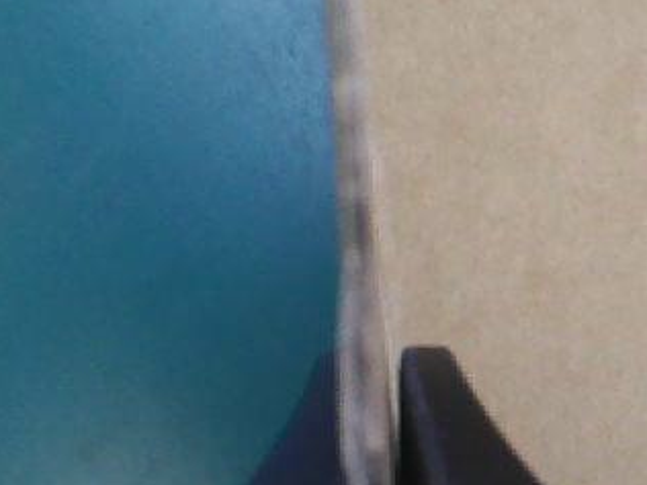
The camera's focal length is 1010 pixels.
Estimate depth: pixel (406, 418). (in centimeters) Round it. Leave out the unit.
Answer:
10
Give the depth of pixel (261, 193) relative to the camera. (in centimeters) Round it. Leave out the unit.
Answer:
32
the camera and pixel (277, 469) less than 5 centimeters apart? Write 1 for yes and 0 for no.
Answer:
0
So how far away from us is pixel (146, 316) in this picture? (in centimeters) Round it. Leave out the unit.
Answer:
33
Tell me the distance from the viewpoint to pixel (76, 97). (in centimeters) Round it. Leave out the unit.
Answer:
33
Report the depth value at pixel (234, 48). (in centimeters) Round it. Leave out the unit.
Answer:
32
What's the camera depth reading for pixel (236, 228)? (in centimeters) Round it. Leave out the unit.
Answer:
32
